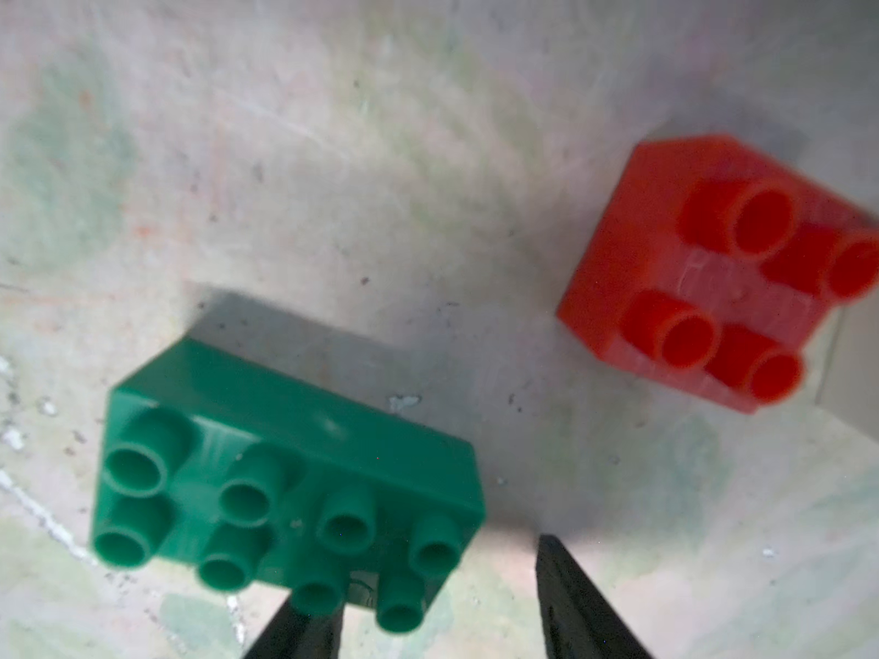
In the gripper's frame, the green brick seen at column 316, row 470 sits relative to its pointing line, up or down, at 4 centimeters up.
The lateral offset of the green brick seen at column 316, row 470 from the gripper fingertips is 2 centimeters to the left.
